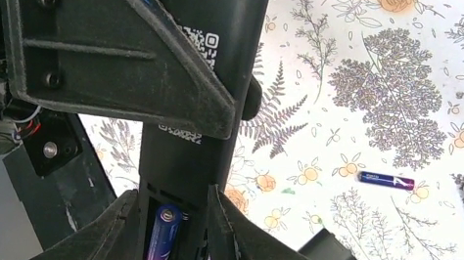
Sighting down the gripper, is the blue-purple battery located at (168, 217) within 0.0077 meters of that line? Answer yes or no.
no
